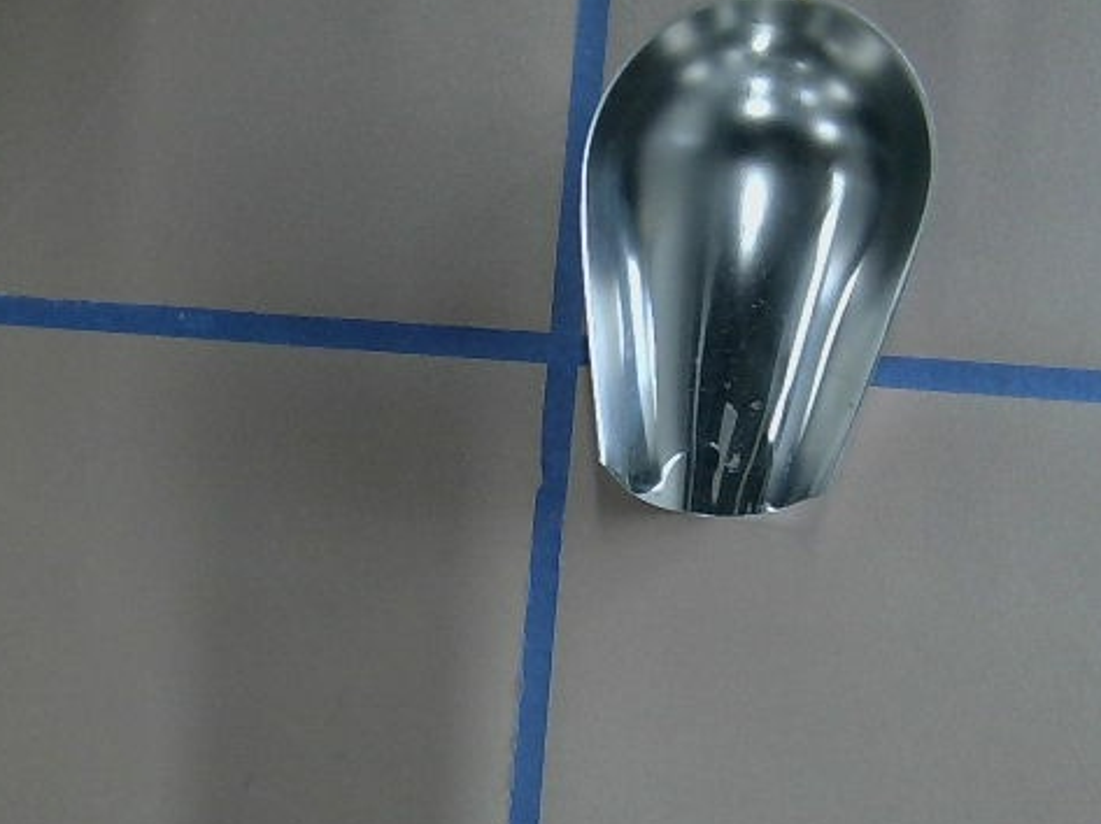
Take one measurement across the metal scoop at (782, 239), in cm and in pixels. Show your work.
Real span ≈ 9.5 cm
Edge pixels: (580, 239), (918, 239)
Apparent span = 918 - 580 = 338 px
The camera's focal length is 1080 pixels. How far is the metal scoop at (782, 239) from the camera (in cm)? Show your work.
Depth = focal length · real span / apparent span = 1080 · 9.5 / 338 = 30.4 cm
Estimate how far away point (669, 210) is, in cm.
31.2
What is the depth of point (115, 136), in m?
0.355
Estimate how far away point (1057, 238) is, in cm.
33.4
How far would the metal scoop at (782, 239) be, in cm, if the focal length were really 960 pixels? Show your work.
Depth = focal length · real span / apparent span = 960 · 9.5 / 338 = 27.0 cm
